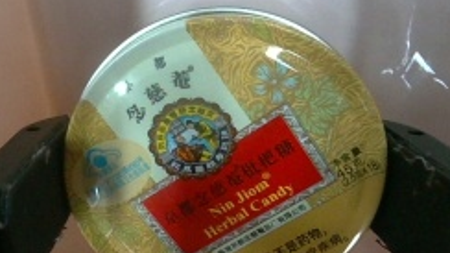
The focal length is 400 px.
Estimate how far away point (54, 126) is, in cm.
8.9
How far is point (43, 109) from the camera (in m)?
0.137
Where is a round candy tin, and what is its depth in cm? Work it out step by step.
Location: (227, 139)
Endpoints: (67, 157), (384, 157)
Size in pixels = 384 - 67 = 317 px
Real size ≈ 6.5 cm
Distance from the camera = focal length · real size / size in pixels = 400 · 6.5 / 317 = 8.2 cm
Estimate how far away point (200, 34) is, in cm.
7.6
